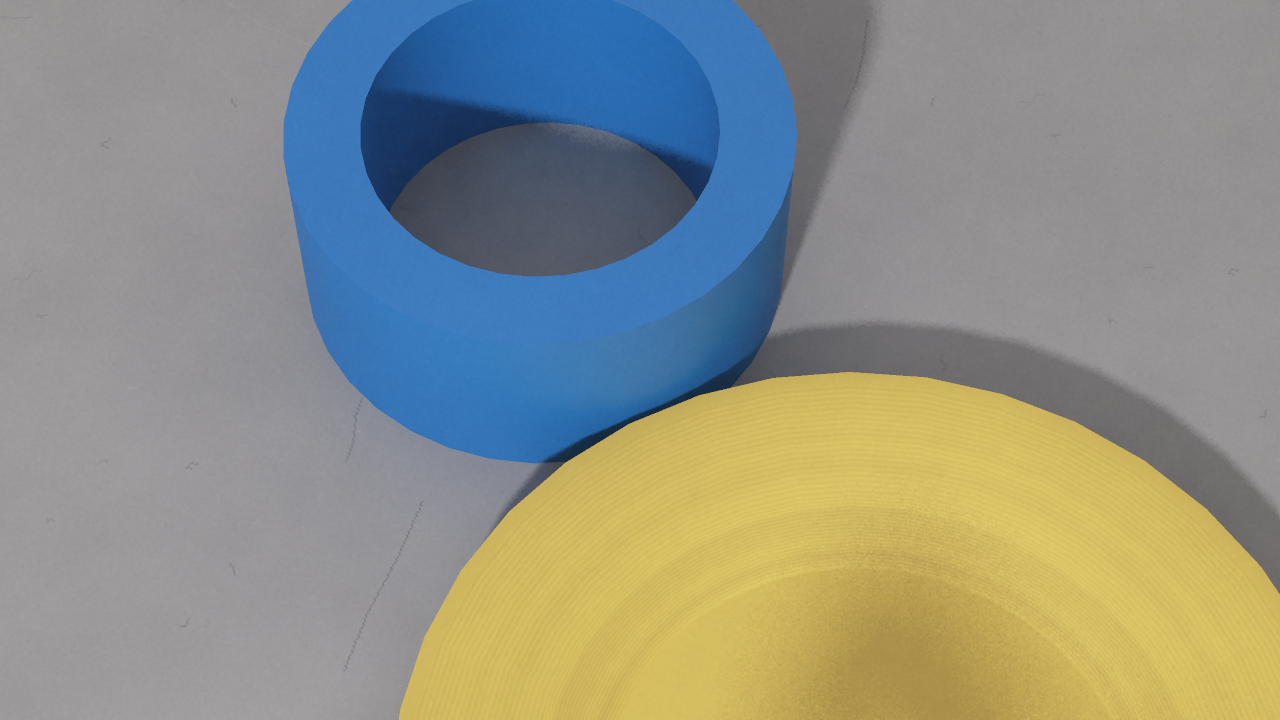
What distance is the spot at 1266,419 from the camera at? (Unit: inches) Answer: Roughly 22.1 in.
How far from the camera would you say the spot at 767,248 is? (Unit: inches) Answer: I'd estimate 21.1 in.
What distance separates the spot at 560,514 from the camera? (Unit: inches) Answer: The depth is 20.9 in.
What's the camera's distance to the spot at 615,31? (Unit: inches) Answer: Close to 22.4 in.
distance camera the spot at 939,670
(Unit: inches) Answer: It's 20.6 in away.
